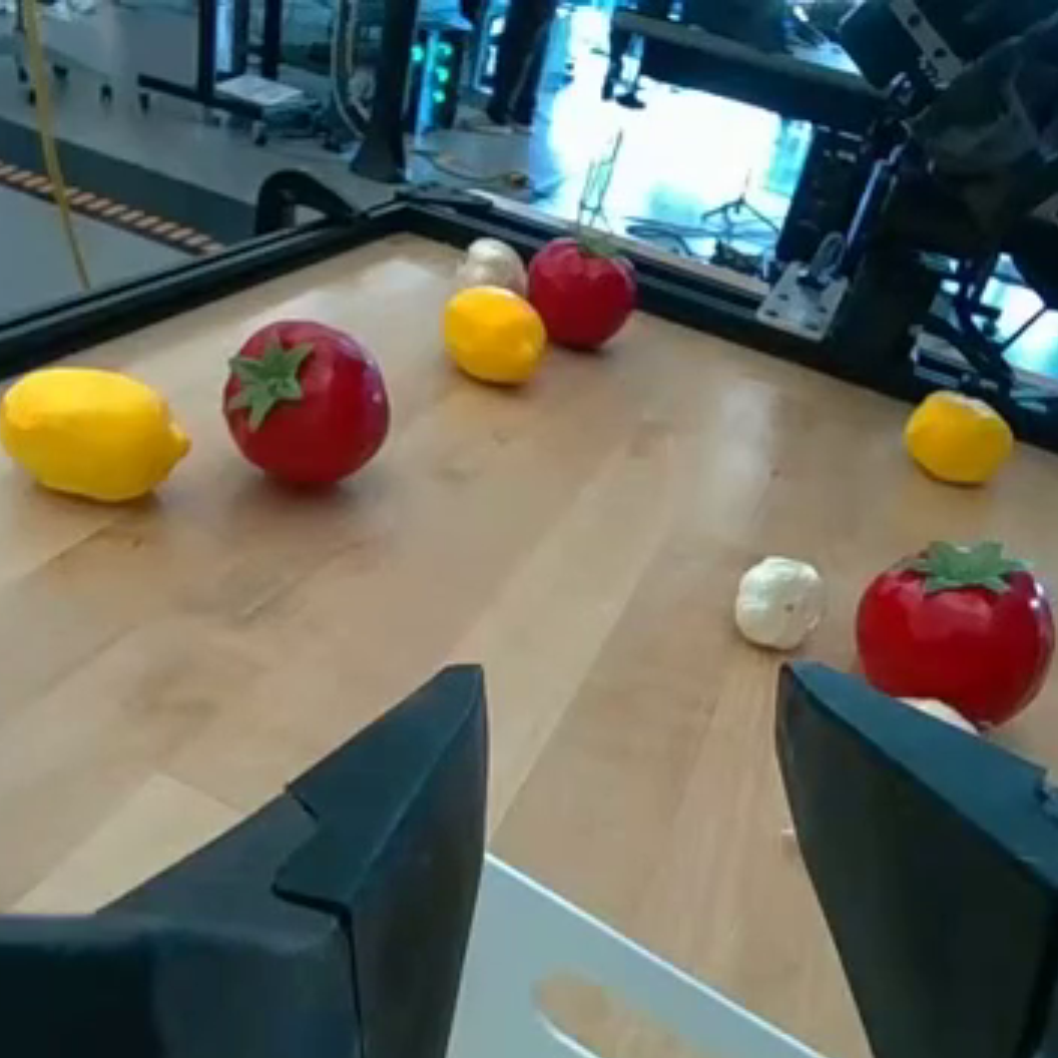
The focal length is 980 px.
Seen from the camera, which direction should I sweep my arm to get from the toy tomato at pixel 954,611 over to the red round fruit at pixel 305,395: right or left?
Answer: Left.
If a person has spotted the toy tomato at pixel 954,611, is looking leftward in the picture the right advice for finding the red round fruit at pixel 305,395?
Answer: Yes.
